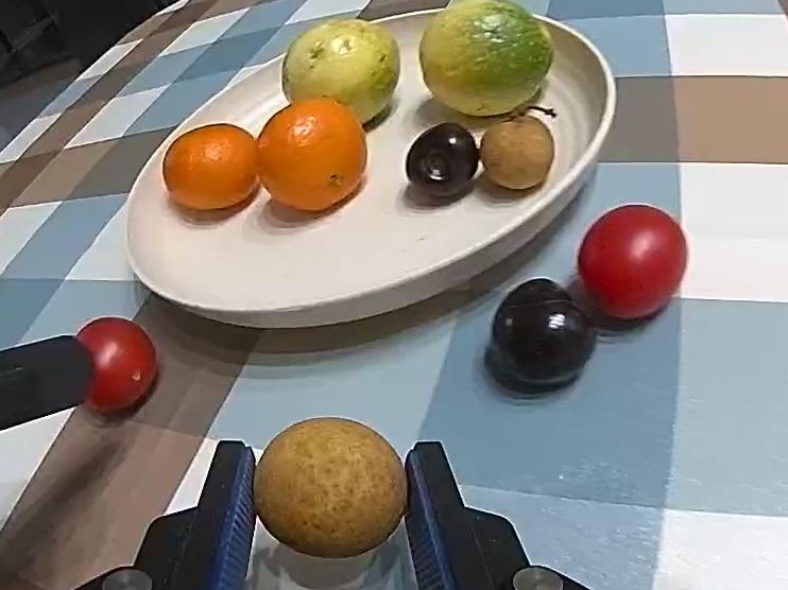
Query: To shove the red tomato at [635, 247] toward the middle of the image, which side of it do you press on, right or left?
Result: right
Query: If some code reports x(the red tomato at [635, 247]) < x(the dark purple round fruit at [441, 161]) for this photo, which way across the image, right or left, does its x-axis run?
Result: left
